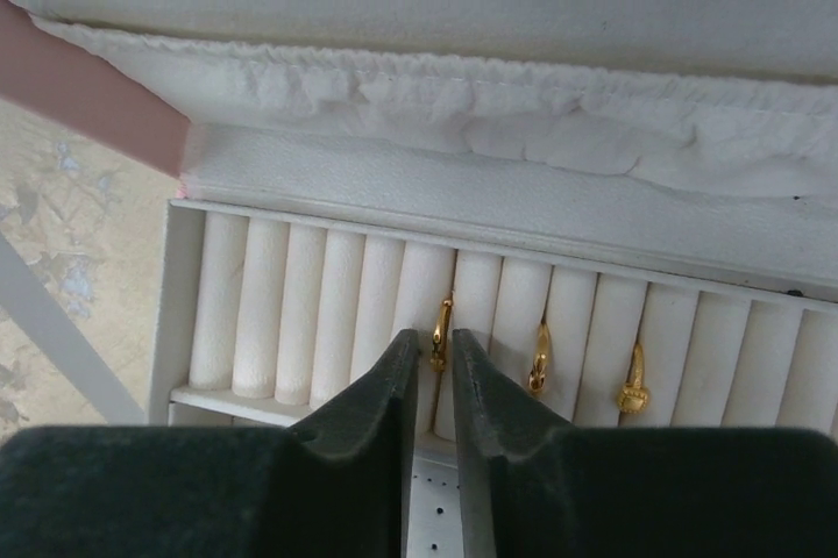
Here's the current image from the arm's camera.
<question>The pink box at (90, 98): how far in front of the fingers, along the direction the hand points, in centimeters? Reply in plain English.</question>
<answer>Moving straight along its axis, the tool tip reaches the level of the pink box at (90, 98) after 2.5 centimeters.</answer>
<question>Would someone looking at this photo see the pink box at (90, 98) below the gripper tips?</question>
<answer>No.</answer>
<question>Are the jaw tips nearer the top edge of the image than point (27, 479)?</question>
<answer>Yes.</answer>
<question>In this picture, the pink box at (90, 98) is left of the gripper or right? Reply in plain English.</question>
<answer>Relative to the gripper, the pink box at (90, 98) is on the left.</answer>
